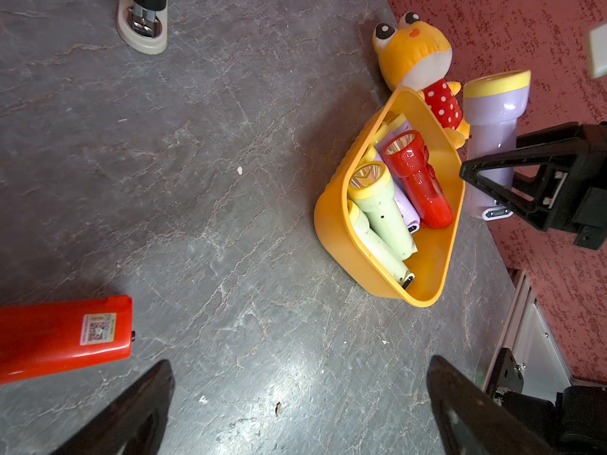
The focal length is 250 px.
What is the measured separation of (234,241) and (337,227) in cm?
9.5

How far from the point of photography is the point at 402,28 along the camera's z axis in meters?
0.388

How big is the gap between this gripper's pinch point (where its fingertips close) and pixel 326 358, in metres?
0.182

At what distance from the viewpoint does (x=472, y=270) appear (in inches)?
18.30

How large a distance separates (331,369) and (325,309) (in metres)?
0.055

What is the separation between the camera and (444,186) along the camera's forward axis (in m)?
0.378

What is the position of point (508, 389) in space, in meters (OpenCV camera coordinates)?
(0.331, 0.246, 0.419)

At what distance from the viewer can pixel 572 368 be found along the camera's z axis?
605mm

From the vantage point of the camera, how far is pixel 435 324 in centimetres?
37.0

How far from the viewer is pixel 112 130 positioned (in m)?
0.194

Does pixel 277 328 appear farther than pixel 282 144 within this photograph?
No

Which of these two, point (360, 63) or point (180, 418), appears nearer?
point (180, 418)

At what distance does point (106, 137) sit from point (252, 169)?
0.385 feet

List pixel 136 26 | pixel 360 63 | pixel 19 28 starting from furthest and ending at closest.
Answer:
1. pixel 360 63
2. pixel 136 26
3. pixel 19 28

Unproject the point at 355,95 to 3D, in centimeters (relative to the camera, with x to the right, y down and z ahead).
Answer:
(7.5, -18.1, 37.5)

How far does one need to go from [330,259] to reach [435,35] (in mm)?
340

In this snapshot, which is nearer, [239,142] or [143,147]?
[143,147]

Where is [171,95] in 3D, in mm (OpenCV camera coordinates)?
(-118, -110, 225)

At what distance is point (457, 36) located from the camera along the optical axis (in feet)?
1.616

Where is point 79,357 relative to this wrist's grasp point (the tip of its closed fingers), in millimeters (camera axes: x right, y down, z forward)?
(-122, 17, 43)

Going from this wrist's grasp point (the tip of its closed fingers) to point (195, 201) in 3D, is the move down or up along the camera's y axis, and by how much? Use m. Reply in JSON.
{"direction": "up", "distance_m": 0.071}

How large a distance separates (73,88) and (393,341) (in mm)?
384

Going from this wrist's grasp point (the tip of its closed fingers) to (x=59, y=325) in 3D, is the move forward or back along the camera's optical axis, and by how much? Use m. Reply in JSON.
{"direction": "forward", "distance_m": 0.040}

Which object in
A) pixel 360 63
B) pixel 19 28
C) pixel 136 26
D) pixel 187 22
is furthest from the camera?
pixel 360 63

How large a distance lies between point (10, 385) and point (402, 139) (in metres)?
0.366

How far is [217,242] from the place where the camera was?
222mm

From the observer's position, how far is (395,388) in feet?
0.994
